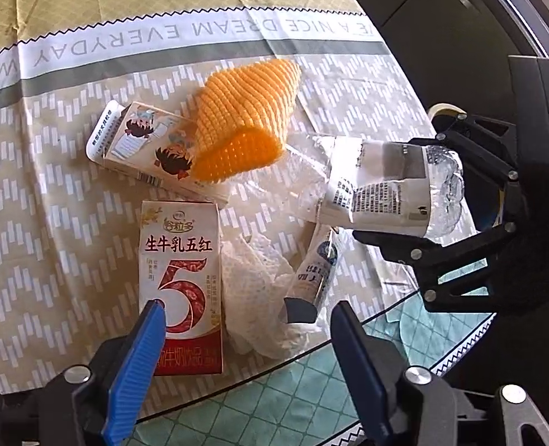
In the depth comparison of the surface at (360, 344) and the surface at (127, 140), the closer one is the surface at (360, 344).
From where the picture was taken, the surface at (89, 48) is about 0.251 m away.
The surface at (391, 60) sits 0.395 m from the camera.
